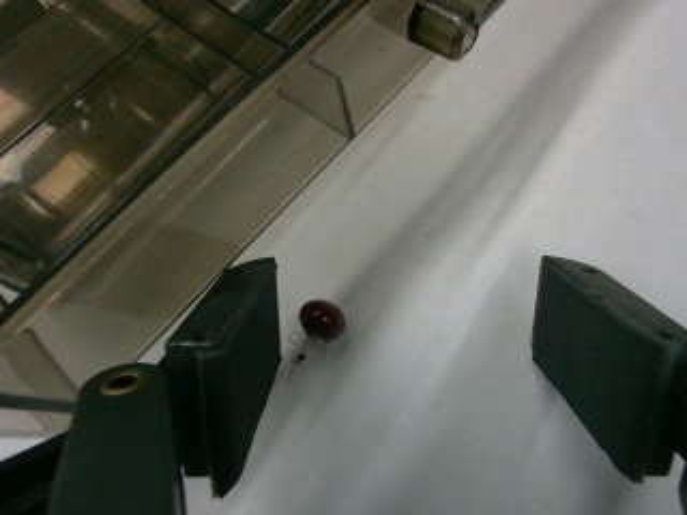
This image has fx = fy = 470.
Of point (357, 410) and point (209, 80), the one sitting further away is point (209, 80).
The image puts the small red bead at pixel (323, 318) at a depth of 4.4 inches.
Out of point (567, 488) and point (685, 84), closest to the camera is point (567, 488).
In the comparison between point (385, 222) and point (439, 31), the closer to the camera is point (439, 31).
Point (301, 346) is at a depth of 4.6 inches.
